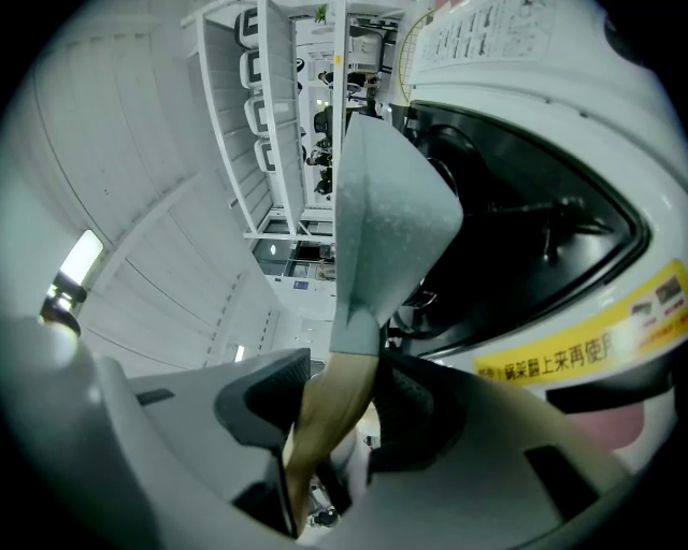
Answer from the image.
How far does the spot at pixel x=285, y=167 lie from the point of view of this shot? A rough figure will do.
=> 1.1 metres
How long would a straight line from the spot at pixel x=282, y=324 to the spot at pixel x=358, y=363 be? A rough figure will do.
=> 4.7 metres
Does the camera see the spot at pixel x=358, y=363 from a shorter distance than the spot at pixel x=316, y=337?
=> yes
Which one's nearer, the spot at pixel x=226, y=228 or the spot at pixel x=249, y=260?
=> the spot at pixel x=226, y=228
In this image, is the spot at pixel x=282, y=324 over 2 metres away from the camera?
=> yes
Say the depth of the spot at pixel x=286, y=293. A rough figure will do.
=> 4.6 metres
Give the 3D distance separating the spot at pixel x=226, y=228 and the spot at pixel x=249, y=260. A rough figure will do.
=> 0.9 metres
